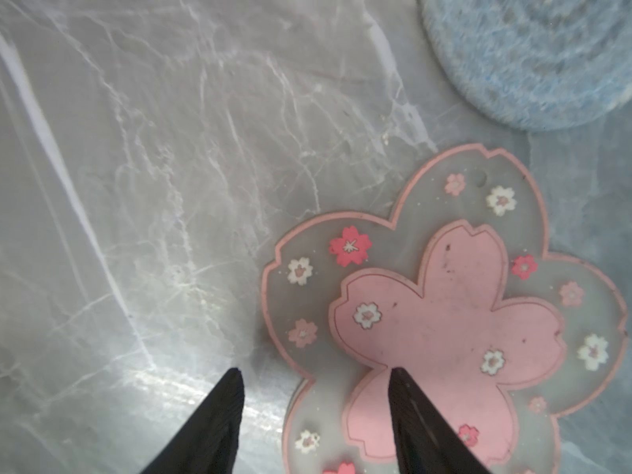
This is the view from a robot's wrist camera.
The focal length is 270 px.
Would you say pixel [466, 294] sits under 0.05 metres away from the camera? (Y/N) N
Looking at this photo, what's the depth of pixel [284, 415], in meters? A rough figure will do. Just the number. 0.11
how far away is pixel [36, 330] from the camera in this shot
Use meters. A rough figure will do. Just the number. 0.10
